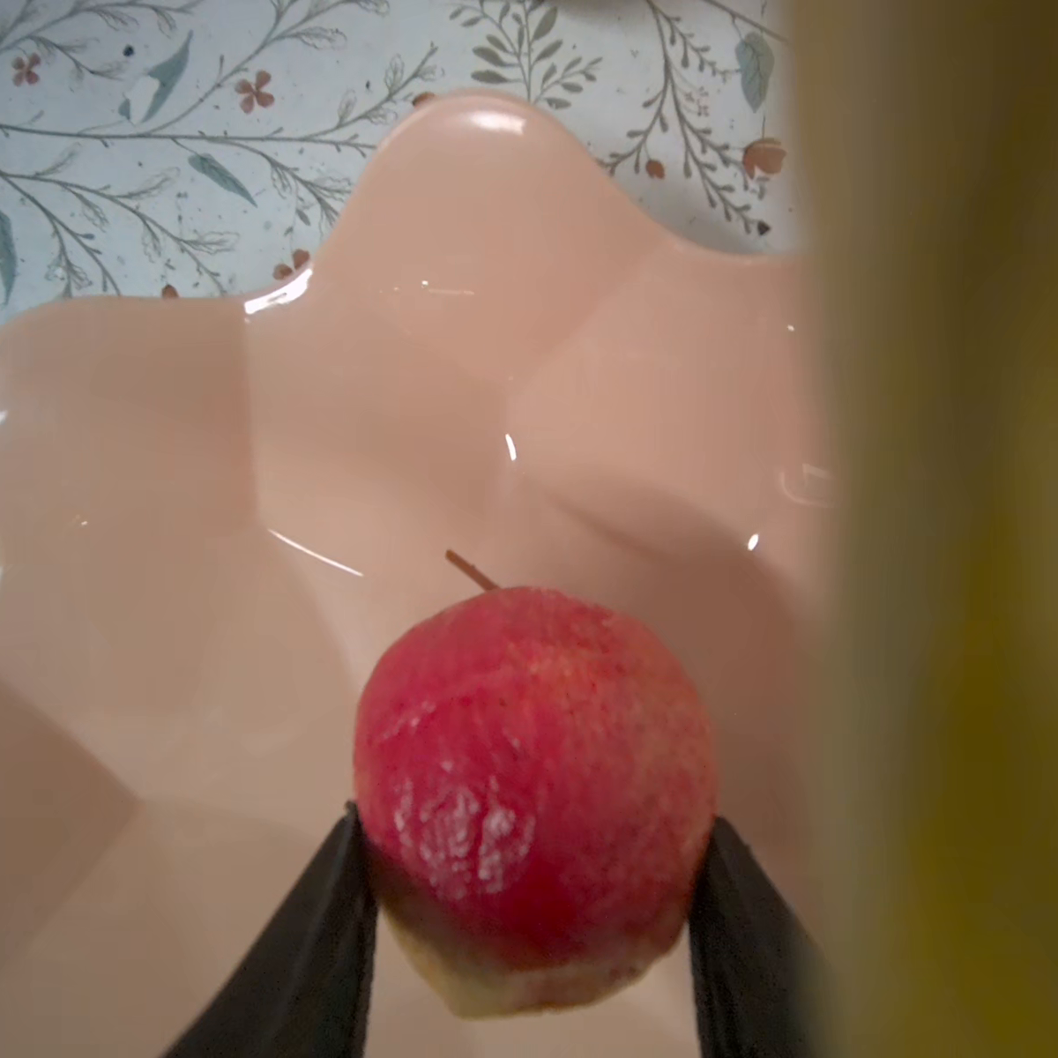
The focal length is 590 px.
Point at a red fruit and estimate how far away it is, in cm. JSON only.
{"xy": [532, 733], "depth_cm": 7.8}
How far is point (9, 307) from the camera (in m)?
0.196
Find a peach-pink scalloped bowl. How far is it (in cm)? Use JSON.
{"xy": [520, 383], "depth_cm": 14.0}
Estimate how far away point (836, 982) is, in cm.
13.7
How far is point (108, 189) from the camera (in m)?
0.197
